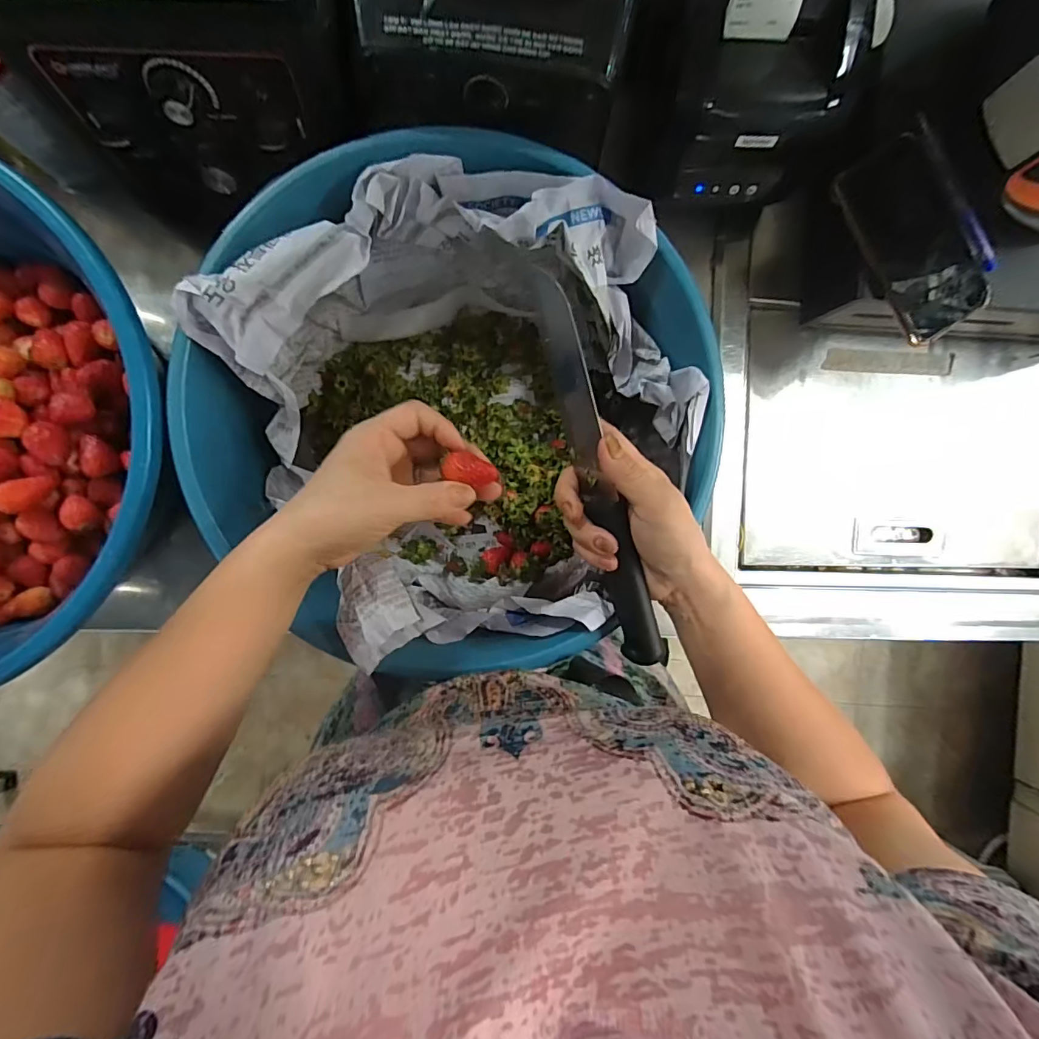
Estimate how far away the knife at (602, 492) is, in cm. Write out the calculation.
Edges: (539, 267), (649, 665)
True span across the view ≈ 27.2 cm
Span in the image = √((649 − 539)² + (665 − 267)²) = 413 px
Focal length ≈ 490 px
Depth = focal length × true span ÷ span in the image = 490 × 27.2 ÷ 413 = 32.3 cm
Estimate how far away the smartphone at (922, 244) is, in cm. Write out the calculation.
Edges: (875, 149), (964, 321)
True span across the view ≈ 16.4 cm
Span in the image = √((964 − 875)² + (321 − 149)²) = 194 px
Depth = focal length × true span ÷ span in the image = 490 × 16.4 ÷ 194 = 41.4 cm
